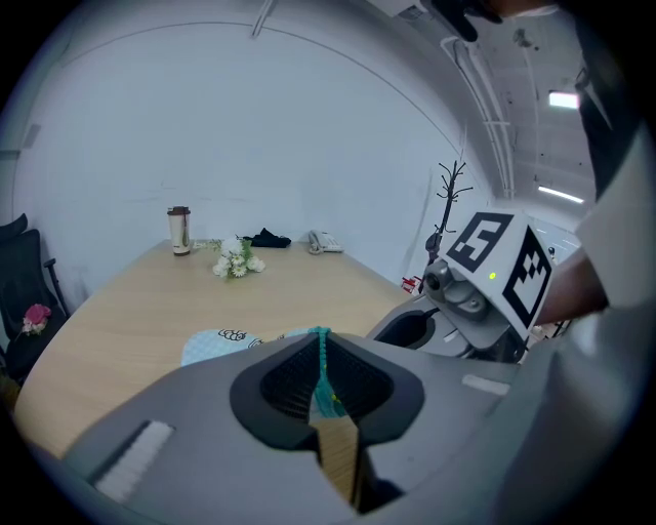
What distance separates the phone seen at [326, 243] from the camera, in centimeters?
~86.6 centimeters.
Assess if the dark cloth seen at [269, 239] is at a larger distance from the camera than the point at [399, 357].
Yes.
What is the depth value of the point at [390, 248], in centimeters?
~139.4 centimeters.
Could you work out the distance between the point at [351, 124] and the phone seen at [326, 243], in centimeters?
~85.1 centimeters.
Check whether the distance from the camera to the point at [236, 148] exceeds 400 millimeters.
Yes.
